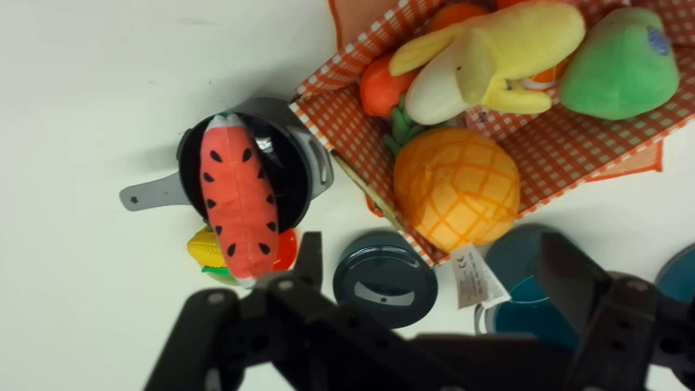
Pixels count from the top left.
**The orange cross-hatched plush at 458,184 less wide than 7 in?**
yes

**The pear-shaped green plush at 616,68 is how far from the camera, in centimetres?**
Roughly 25.7 cm from the viewpoint.

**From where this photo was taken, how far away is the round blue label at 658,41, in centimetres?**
The round blue label at 658,41 sits about 25.4 cm away.

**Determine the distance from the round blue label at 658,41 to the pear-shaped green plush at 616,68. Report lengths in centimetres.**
Somewhere around 3.0 cm.

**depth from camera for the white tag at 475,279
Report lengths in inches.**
Its depth is about 10.2 in.

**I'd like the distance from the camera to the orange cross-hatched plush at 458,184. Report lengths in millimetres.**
The orange cross-hatched plush at 458,184 sits about 261 mm away.

